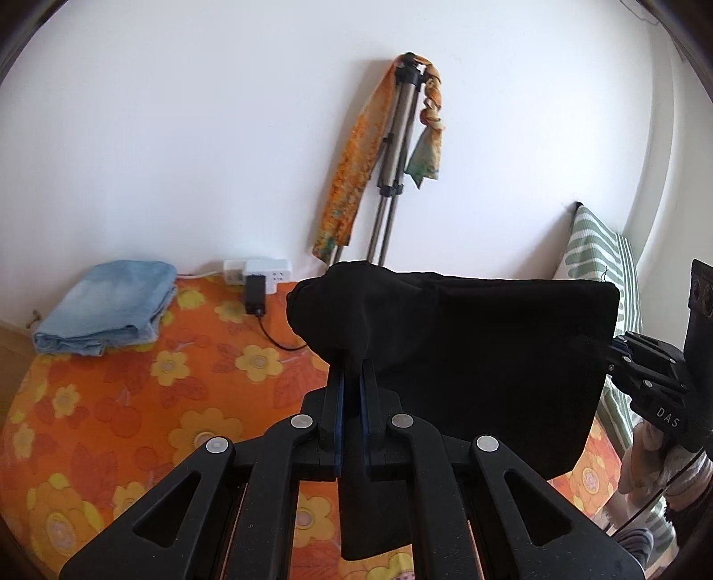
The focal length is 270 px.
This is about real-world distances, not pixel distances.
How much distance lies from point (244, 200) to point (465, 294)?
475 mm

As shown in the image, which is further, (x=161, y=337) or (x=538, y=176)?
(x=538, y=176)

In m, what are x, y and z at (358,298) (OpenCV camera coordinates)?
(0.003, 0.001, 0.117)

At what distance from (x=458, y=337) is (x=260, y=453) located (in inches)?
4.73

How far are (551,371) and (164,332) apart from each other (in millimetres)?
523

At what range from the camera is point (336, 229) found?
527 mm

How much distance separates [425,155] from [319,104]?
0.703ft

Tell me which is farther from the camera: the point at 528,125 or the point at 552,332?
the point at 528,125

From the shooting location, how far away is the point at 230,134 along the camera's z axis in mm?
405

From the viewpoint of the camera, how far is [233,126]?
39.6 cm

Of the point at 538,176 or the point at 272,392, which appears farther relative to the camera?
the point at 538,176

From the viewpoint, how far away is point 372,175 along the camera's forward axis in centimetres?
48.3

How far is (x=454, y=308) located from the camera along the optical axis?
145 millimetres

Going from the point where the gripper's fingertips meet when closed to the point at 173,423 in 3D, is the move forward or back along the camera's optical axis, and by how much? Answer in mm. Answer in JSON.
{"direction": "forward", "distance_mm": 142}

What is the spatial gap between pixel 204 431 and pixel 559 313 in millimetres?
383

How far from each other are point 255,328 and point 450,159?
0.517 meters

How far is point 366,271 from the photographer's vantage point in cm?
12.3

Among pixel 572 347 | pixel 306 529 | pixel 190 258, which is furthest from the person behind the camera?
pixel 190 258

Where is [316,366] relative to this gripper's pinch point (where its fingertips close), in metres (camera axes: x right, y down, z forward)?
(-0.056, 0.076, 0.293)

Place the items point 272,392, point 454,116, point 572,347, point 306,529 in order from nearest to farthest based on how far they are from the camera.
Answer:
point 572,347 < point 306,529 < point 272,392 < point 454,116

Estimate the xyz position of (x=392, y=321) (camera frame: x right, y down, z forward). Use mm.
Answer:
(20, 12, 131)

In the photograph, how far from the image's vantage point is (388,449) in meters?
0.070

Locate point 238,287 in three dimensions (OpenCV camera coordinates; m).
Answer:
(-0.240, -0.018, 0.545)

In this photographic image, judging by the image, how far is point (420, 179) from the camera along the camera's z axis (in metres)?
0.477

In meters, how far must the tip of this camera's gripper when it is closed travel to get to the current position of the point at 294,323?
0.036

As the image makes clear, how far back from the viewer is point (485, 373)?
14.4 centimetres

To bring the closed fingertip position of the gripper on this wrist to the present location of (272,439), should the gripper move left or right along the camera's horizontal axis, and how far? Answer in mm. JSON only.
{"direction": "left", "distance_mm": 23}
